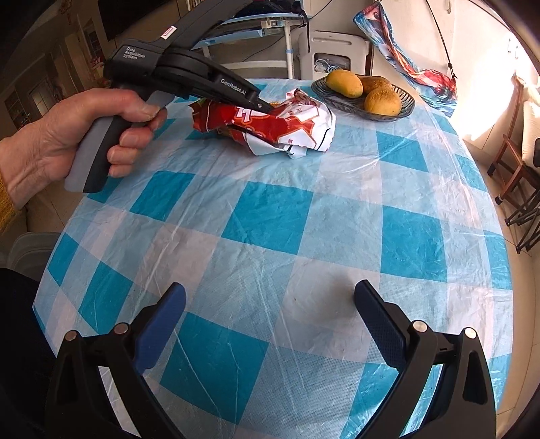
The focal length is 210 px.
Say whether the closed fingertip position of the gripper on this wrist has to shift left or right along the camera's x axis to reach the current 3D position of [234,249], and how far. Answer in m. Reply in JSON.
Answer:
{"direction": "left", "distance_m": 0.025}

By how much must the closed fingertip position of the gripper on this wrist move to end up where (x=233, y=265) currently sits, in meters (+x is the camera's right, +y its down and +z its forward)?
(-0.025, -0.011, 0.001)

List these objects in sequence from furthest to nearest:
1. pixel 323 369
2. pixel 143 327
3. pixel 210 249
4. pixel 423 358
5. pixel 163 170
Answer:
pixel 163 170, pixel 210 249, pixel 323 369, pixel 143 327, pixel 423 358

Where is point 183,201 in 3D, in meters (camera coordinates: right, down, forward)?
(-0.074, -0.022, 0.166)

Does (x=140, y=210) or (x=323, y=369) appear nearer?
(x=323, y=369)

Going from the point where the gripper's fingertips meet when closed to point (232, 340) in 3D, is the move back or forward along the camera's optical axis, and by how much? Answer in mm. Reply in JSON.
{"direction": "back", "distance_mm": 25}

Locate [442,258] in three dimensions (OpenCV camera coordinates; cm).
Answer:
(12.4, 2.3, 11.0)

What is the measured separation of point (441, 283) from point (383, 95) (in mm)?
219

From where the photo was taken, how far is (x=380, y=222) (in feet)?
0.44

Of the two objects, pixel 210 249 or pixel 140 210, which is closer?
pixel 210 249

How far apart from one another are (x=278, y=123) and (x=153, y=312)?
157 mm

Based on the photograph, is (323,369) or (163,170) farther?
(163,170)

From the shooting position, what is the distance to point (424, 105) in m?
0.23

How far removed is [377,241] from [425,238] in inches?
1.64

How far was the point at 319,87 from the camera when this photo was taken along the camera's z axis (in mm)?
249

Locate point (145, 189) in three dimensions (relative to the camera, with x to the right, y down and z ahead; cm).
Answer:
(-12.7, -3.8, 18.2)

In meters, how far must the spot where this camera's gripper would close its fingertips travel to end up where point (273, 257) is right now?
0.02

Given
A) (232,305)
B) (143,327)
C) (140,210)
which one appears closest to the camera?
(143,327)

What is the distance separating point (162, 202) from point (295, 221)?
11.8 centimetres

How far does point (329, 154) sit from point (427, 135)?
6.00 inches

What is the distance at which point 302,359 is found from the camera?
9.4cm

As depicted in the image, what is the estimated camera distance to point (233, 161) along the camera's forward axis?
186 mm

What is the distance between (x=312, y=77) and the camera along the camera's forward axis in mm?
913

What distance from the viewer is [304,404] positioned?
79mm

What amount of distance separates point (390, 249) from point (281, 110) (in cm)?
14.0

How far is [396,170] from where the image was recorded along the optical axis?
161 millimetres

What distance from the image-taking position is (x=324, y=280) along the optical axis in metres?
0.12
